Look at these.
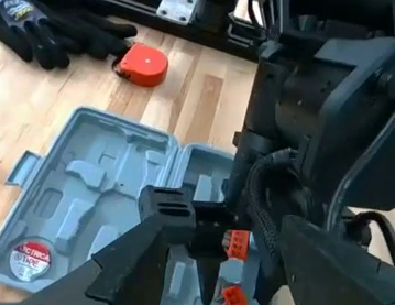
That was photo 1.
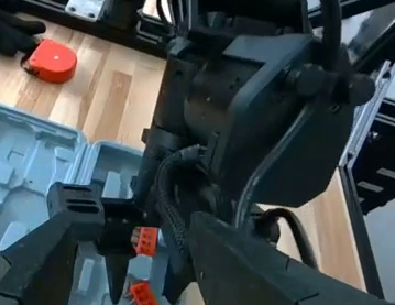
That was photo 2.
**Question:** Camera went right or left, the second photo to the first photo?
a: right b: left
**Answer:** b

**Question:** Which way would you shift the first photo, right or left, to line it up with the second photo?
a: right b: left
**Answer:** b

